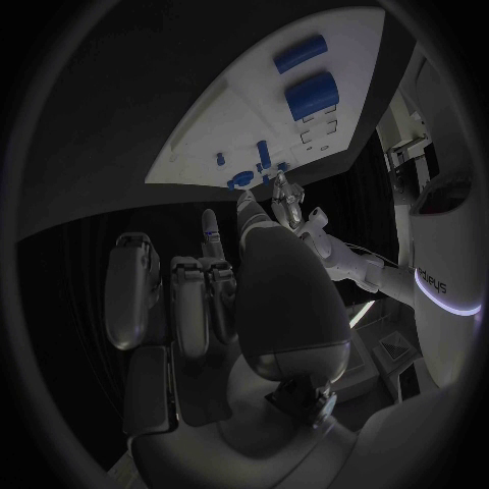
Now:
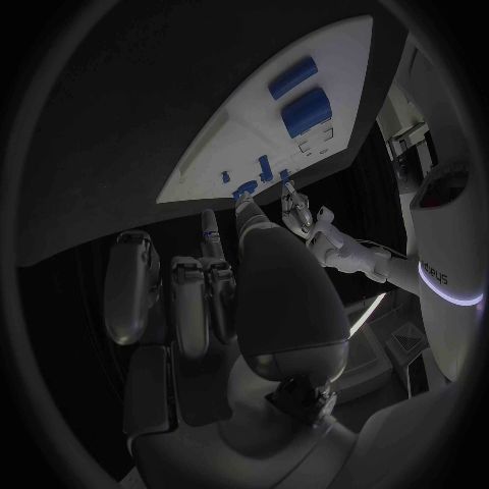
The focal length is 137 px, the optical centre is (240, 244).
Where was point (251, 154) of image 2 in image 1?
[249, 136]
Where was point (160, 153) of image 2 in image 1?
[150, 122]
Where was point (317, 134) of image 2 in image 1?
[320, 125]
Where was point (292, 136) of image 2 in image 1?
[296, 118]
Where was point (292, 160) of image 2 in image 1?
[292, 152]
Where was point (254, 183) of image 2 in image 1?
[250, 174]
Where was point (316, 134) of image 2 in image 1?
[319, 125]
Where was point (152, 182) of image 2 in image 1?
[140, 157]
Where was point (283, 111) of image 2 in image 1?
[287, 91]
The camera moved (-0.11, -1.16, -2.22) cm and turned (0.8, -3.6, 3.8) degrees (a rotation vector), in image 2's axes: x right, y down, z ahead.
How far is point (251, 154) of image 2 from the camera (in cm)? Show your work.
Match in image 1: (249, 136)
Lens distortion: too large to triangulate
Depth by eye: about 20.9 cm
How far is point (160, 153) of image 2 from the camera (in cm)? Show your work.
Match in image 1: (150, 122)
Lens distortion: too large to triangulate
Depth by eye: about 15.1 cm
